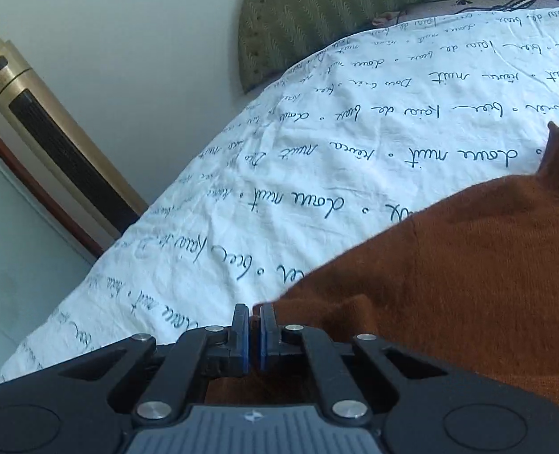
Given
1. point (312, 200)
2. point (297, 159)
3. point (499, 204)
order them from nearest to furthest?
point (499, 204), point (312, 200), point (297, 159)

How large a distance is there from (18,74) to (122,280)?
654 mm

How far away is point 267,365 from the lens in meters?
0.090

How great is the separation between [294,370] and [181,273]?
8.33 inches

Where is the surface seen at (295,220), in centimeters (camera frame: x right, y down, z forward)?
(1.2, -0.5, 26.0)

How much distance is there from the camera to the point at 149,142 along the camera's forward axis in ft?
3.016

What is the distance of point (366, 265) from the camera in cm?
19.0

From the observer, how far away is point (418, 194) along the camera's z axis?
22.4 centimetres

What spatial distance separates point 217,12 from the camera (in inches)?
30.04

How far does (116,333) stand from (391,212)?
25.7 cm

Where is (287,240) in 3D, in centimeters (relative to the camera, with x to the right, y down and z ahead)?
(0.6, 1.0, 25.0)

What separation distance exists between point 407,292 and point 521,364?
7.4cm

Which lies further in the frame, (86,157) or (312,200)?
(86,157)

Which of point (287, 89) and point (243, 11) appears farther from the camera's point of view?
point (243, 11)

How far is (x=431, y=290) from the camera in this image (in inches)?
6.31

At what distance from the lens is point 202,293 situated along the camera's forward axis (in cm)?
25.2

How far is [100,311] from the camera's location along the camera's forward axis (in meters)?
0.301

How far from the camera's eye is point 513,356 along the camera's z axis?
114 millimetres

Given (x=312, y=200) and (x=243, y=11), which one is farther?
(x=243, y=11)

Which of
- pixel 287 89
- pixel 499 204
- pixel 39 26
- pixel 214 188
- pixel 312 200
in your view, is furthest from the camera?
pixel 39 26

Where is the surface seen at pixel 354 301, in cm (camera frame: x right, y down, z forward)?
(3.7, 3.6, 15.8)

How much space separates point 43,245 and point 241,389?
1.000m

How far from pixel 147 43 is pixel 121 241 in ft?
2.112
